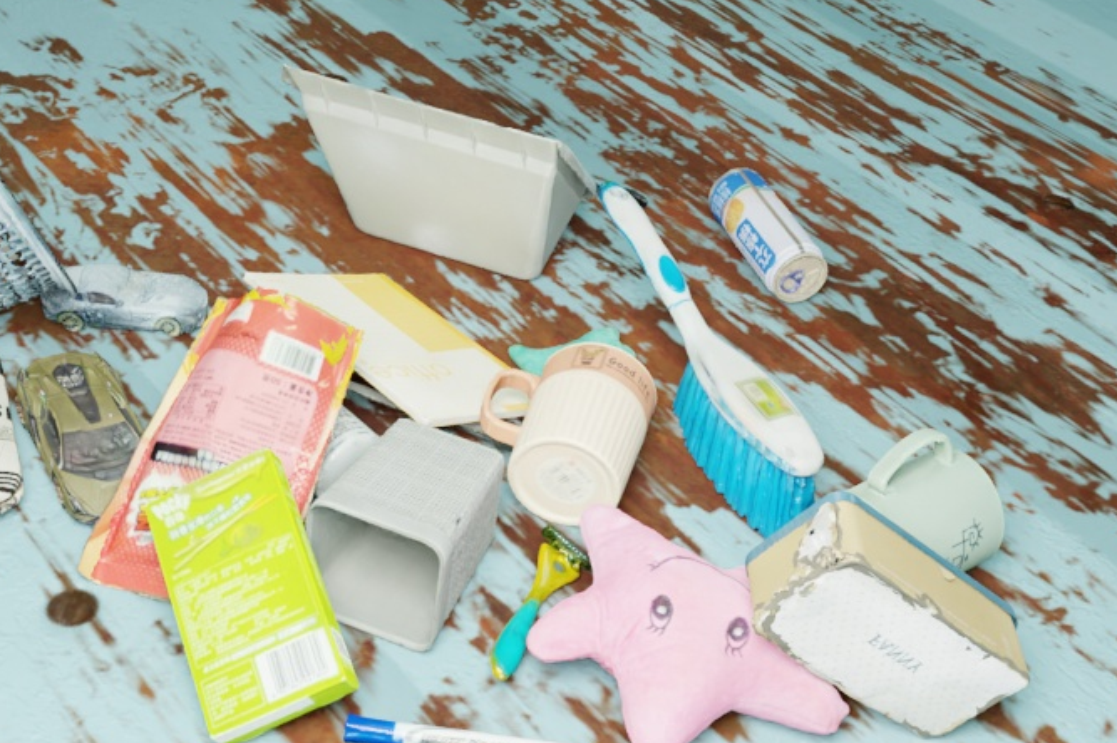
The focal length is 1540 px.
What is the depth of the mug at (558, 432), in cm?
105.4
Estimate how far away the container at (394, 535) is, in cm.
96.1
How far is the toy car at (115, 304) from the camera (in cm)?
114.7
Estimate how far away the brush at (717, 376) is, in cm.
112.2
